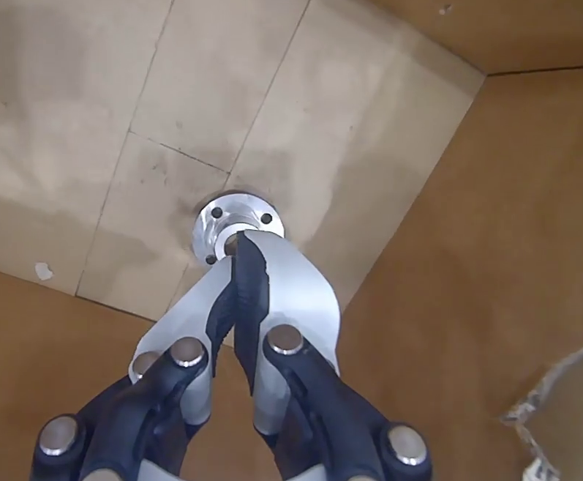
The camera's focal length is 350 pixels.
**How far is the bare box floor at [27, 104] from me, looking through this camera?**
6.5 inches

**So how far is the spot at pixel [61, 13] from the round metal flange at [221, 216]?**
5.0 inches

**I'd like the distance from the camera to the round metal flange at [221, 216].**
7.8 inches

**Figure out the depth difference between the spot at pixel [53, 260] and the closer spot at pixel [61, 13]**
1.5 inches

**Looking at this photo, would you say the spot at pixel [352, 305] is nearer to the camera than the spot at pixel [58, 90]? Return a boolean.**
False

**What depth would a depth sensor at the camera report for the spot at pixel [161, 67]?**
6.9 inches

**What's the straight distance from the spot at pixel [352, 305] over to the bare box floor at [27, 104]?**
9.0 inches

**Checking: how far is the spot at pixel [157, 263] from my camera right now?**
8.3 inches

